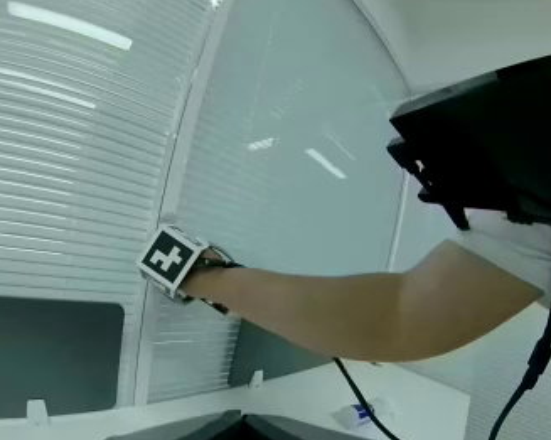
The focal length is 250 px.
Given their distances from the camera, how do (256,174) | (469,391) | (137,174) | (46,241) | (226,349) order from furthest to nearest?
(469,391)
(256,174)
(226,349)
(137,174)
(46,241)

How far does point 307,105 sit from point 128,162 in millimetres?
580

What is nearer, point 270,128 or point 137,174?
point 137,174

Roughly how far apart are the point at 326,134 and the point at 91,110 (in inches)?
27.51

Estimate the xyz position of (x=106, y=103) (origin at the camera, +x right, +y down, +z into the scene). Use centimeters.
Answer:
(-31.0, -24.3, 43.2)

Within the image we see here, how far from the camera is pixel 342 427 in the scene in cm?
49.9

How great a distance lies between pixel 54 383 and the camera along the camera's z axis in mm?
283

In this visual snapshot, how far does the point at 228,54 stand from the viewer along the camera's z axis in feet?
2.04

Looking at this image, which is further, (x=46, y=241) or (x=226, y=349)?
(x=226, y=349)

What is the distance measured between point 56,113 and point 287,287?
495 millimetres

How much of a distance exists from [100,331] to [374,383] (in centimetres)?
95.4

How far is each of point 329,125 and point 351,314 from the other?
2.622 ft

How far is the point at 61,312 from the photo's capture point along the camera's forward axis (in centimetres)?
31.6

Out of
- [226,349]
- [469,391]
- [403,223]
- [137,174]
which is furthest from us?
[403,223]

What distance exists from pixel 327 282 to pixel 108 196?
0.43 m

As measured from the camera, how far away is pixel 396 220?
4.506 feet

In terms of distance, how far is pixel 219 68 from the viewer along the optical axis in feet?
1.99

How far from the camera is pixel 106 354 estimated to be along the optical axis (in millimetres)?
362

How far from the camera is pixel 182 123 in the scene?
1.711 feet

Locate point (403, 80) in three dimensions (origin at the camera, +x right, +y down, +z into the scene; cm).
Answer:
(74.5, -84.1, 143.1)

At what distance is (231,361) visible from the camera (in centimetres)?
58.6

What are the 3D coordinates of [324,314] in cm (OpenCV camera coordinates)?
(5.2, 9.4, 24.7)

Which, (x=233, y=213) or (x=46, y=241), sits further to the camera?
(x=233, y=213)
